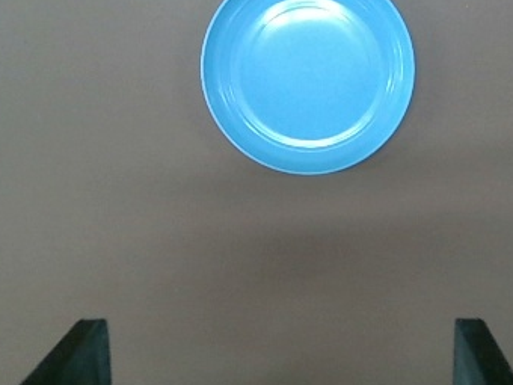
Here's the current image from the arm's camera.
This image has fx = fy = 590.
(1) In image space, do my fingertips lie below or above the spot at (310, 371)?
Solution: Above.
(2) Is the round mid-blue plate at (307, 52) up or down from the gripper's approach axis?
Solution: Up.
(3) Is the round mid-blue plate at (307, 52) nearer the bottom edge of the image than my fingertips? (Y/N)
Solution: N.
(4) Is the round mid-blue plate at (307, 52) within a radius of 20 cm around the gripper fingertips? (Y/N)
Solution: N.
